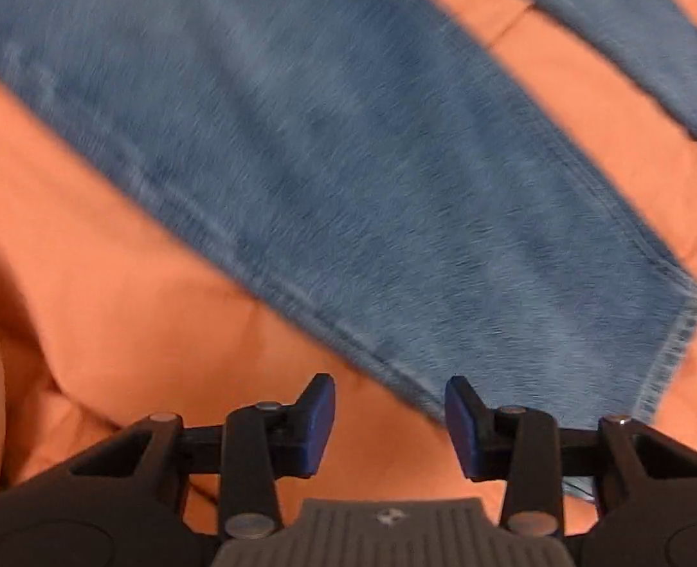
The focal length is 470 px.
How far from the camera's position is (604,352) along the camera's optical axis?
234 mm

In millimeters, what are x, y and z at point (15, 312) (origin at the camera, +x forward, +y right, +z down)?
(178, -150, 14)

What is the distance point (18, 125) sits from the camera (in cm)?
18.8

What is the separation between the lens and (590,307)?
9.33 inches

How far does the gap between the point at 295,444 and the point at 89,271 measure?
5.71 inches

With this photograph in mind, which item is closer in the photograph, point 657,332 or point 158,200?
point 158,200

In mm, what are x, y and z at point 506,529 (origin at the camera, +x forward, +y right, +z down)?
(55, 20, 33)

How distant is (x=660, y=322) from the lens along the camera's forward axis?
243mm

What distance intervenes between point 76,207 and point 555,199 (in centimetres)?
24.2

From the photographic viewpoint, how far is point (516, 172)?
24.1cm

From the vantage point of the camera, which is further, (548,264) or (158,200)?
(548,264)

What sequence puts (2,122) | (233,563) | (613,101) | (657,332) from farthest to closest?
(613,101) → (657,332) → (2,122) → (233,563)

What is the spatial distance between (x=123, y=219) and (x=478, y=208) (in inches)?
6.66

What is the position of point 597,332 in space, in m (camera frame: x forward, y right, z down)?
(0.235, 0.134, 0.027)

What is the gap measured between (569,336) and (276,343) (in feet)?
0.483

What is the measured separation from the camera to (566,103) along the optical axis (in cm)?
27.6

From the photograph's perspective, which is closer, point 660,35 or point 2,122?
point 2,122

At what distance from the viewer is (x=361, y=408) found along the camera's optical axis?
0.204 m

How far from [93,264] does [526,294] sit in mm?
204

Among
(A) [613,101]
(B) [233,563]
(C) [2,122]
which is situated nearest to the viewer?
(B) [233,563]

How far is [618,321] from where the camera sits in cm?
23.9

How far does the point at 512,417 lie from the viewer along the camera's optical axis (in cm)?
9.1

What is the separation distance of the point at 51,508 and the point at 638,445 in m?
0.099
